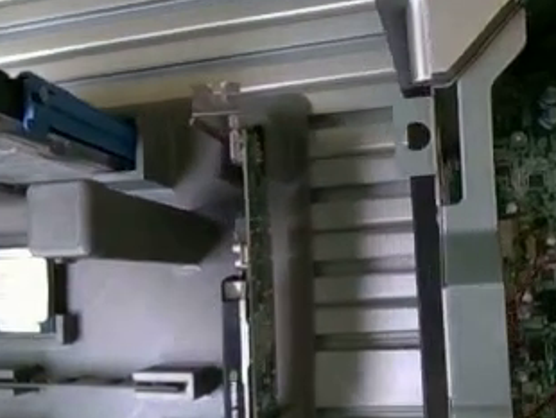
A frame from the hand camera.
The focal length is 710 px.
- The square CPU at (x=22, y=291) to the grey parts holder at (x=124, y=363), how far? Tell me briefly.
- They're about 2.9 inches apart.
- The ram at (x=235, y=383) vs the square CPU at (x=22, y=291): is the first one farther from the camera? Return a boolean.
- False
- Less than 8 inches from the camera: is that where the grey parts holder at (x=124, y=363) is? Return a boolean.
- False
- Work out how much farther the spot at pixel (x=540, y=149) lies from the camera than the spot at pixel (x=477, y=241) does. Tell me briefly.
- That's about 5.2 inches.
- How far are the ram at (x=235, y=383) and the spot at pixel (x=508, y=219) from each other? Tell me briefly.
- ~6.0 inches
